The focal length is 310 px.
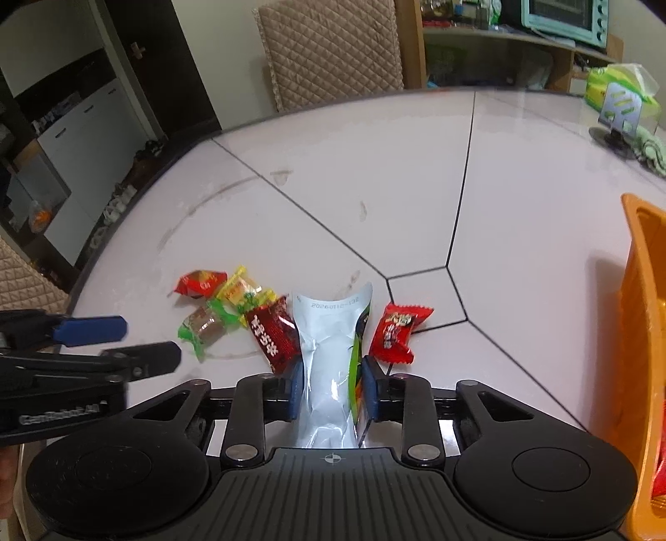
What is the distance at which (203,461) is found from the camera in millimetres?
51

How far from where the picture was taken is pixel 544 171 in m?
0.26

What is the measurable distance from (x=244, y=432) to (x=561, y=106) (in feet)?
2.01

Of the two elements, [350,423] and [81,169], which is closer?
[350,423]

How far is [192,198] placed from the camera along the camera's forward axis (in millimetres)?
336

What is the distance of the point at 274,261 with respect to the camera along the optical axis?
249 millimetres

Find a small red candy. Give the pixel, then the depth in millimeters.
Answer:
[395,331], 172 millimeters

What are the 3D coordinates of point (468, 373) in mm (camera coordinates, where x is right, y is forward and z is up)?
(81, 168, -51)

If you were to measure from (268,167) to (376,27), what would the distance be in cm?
80.5

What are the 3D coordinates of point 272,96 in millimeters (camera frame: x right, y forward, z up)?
(-254, 1108, 795)

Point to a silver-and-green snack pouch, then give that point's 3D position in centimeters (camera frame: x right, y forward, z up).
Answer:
(331, 332), at (-0.1, 14.8, -2.2)

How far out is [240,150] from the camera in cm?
38.4

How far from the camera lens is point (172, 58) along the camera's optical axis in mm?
1864

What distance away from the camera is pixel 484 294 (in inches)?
7.73

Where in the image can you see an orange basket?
[643, 332]

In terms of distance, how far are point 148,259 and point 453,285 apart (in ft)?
0.96

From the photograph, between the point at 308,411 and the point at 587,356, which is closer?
the point at 308,411

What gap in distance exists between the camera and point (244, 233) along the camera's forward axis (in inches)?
10.88

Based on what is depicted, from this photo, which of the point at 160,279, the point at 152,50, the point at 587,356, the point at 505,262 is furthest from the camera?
the point at 152,50

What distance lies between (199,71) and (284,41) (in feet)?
1.49
